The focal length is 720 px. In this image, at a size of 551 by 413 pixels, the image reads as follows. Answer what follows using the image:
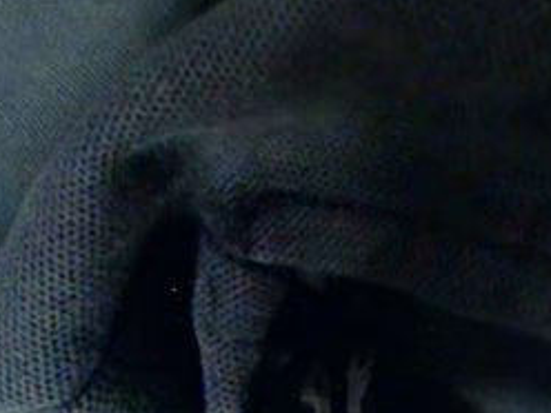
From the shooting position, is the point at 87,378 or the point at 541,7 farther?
the point at 87,378

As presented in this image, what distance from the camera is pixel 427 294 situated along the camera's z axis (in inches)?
3.49

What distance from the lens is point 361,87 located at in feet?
0.267

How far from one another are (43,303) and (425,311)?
0.158 ft

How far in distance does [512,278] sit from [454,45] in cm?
3.1

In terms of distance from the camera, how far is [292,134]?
0.085 m

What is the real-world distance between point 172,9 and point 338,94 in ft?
0.090

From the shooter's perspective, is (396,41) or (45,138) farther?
(45,138)

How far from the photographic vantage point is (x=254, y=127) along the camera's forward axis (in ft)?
0.279

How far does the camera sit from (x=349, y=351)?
9.4cm

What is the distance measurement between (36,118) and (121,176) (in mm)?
28

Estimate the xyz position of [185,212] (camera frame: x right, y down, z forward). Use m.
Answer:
(-0.011, 0.001, 0.094)

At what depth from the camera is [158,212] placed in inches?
3.64

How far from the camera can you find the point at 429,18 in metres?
0.076

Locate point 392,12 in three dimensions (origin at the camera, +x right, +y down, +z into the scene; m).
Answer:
(0.013, -0.021, 0.076)

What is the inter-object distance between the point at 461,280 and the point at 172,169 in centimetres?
3.8

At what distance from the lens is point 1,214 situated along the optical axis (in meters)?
0.117

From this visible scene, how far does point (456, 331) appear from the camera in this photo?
9.5 centimetres

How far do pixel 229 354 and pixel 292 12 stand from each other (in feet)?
0.144

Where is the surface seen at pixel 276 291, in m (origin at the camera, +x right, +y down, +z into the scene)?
(0.000, 0.011, 0.094)
